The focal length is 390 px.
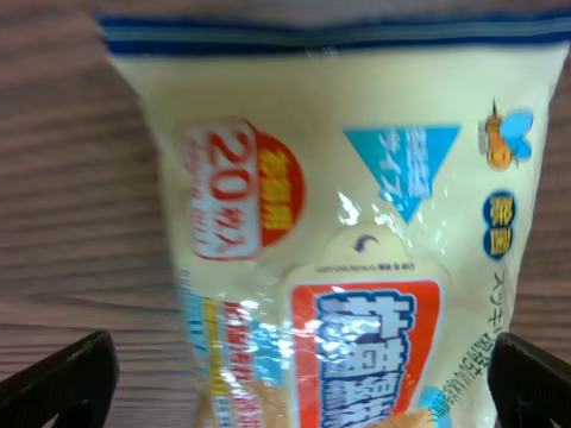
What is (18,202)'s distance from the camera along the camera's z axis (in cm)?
14.9

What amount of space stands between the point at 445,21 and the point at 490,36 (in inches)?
0.61

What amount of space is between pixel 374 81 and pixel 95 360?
99mm

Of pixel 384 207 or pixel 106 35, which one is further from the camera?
pixel 106 35

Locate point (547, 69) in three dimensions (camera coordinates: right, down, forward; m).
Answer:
(0.090, -0.049, 0.127)

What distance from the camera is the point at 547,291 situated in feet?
0.52

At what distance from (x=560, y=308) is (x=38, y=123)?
0.22 metres

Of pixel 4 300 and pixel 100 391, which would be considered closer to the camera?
pixel 100 391

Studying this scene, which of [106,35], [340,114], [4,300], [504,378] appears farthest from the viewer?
[4,300]

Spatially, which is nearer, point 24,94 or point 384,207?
point 384,207

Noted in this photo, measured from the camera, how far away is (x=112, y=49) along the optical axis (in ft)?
0.43

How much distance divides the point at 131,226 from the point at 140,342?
0.05 m

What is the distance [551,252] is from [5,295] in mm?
224

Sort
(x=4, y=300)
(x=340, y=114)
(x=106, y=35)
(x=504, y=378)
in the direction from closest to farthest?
(x=504, y=378) → (x=340, y=114) → (x=106, y=35) → (x=4, y=300)

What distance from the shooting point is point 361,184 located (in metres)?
0.11

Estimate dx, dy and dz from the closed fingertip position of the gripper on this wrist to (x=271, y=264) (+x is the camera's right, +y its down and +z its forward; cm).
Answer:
(-0.8, -2.0, 1.7)

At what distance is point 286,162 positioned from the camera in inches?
4.21

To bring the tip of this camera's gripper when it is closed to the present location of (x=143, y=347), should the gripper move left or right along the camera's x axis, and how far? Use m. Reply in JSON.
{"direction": "left", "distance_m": 0.064}

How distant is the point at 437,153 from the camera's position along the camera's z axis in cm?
10.8

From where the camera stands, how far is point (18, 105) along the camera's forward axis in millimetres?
139

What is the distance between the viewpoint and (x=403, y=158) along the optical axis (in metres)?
0.11

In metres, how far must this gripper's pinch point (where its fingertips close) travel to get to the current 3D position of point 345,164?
0.05

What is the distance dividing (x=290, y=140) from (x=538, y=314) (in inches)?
5.37

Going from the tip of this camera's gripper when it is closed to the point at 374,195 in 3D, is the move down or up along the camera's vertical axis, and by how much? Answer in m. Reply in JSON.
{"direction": "up", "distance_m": 0.040}

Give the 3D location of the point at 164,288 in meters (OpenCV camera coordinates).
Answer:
(-0.049, 0.030, 0.159)

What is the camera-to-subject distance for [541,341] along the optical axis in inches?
6.50

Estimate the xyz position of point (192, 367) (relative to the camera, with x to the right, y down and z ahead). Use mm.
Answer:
(-41, 67, 170)
